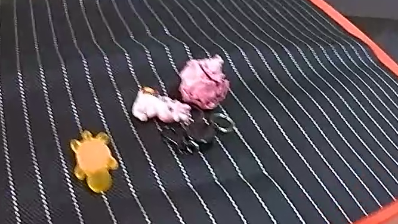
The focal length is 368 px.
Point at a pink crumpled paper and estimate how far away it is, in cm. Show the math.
Position in the image: (202, 81)
Edges: (199, 59), (207, 110)
Apparent size = √((207 − 199)² + (110 − 59)²) = 52 px
Physical size ≈ 4.3 cm
Distance from the camera = focal length × physical size / apparent size = 368 × 4.3 / 52 = 30.4 cm
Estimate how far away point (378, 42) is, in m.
1.268
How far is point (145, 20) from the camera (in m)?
0.392
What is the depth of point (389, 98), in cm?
40.3
